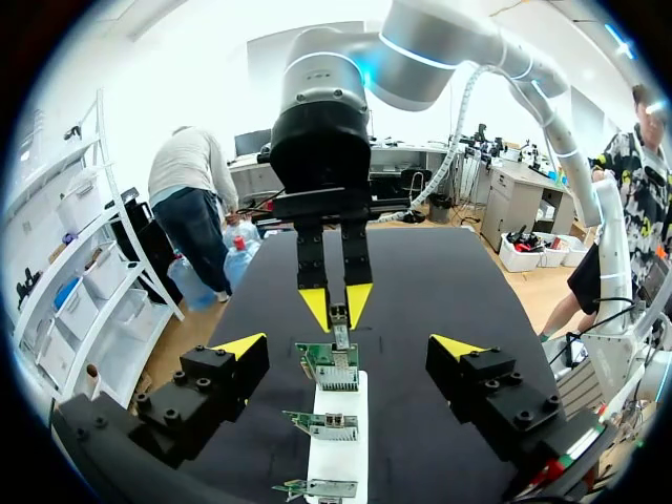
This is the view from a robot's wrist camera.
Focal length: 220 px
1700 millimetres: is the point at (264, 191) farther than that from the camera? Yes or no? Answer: Yes.
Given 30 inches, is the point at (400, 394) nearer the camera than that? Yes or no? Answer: Yes.
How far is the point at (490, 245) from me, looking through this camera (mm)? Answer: 1842 millimetres.
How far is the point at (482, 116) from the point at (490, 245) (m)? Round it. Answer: 1.83 metres.
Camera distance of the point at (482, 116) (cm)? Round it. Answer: 209 centimetres.
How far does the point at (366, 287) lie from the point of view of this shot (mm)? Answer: 168 millimetres.
